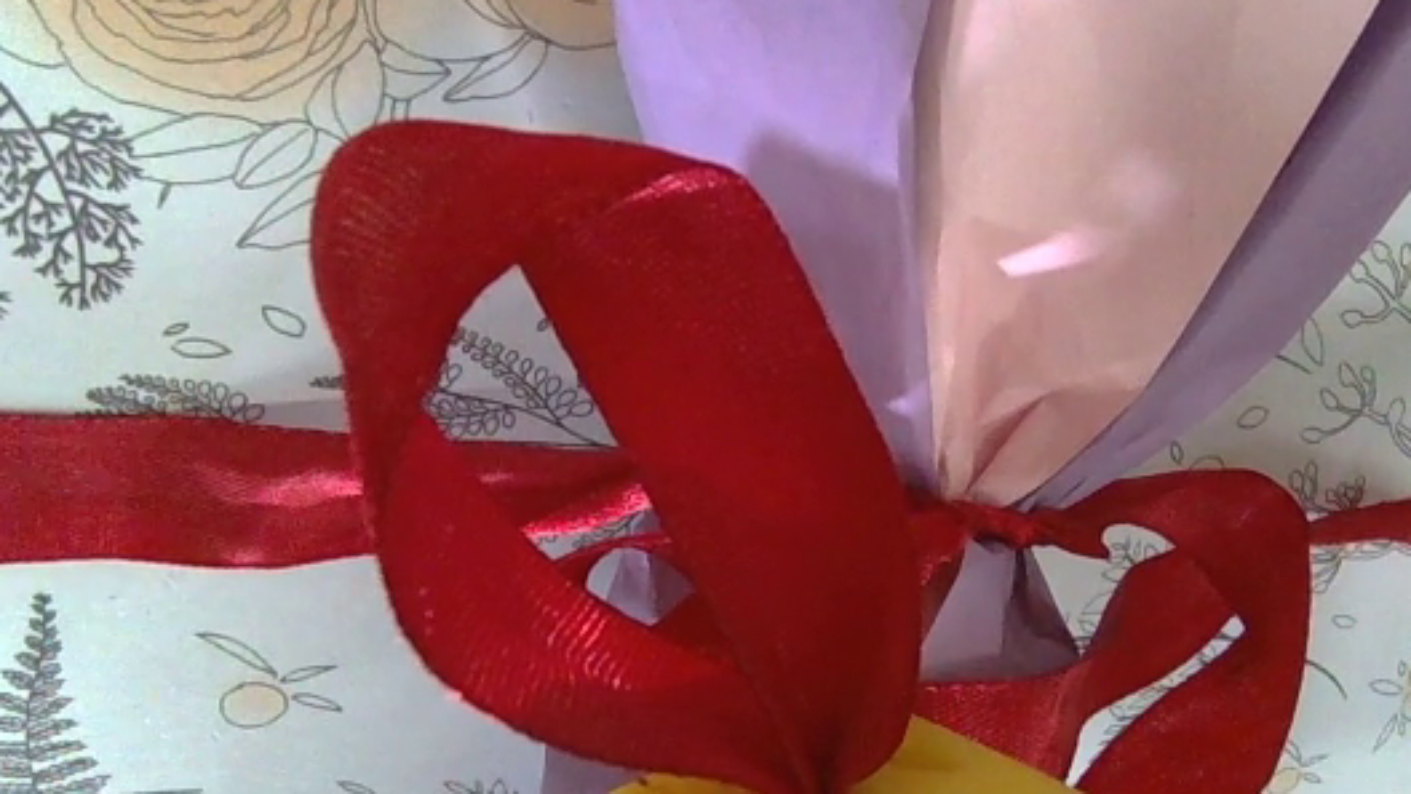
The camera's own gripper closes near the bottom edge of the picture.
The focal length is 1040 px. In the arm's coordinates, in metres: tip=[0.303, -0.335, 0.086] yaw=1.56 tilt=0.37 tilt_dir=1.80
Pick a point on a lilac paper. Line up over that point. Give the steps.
Lilac paper: pixel (776, 9)
Where the gripper would land: (662, 460)
Offset right in the picture ≈ 0.002 m
Offset up in the picture ≈ 0.064 m
Picture right, in the arm's axes = (cos(yaw), sin(yaw)) = (cos(1.56), sin(1.56)) = (0.011, 1.000)
Picture up, in the arm's axes = (-sin(yaw), cos(yaw)) = (-1.000, 0.011)
Move = offset right · picture right + offset up · picture up = 0.002 · (0.011, 1.000) + 0.064 · (-1.000, 0.011) = (-0.064, 0.003) m
New position = tip + move = (0.303, -0.335) + (-0.064, 0.003) = (0.239, -0.332) m
Length of the move = √((-0.064)² + 0.003²) = 0.064 m
Lined up before the move (within 0.02 m)? 0.064 ≥ 0.02, so no
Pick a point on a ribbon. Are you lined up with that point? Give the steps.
Ribbon: pixel (722, 439)
Where the gripper would land: (662, 460)
Offset right in the picture ≈ -0.010 m, after correcting for the viewing angle (in raw pixels, the point is right of the landing spot)
Offset up in the picture ≈ 0.037 m
Picture right, in the arm's axes = (cos(yaw), sin(yaw)) = (cos(1.56), sin(1.56)) = (0.011, 1.000)
Picture up, in the arm's axes = (-sin(yaw), cos(yaw)) = (-1.000, 0.011)
Move = offset right · picture right + offset up · picture up = -0.010 · (0.011, 1.000) + 0.037 · (-1.000, 0.011) = (-0.037, -0.010) m
New position = tip + move = (0.303, -0.335) + (-0.037, -0.010) = (0.266, -0.345) m
Length of the move = √((-0.037)² + (-0.010)²) = 0.038 m
Lined up (within 0.02 m)? 0.038 ≥ 0.02, so no
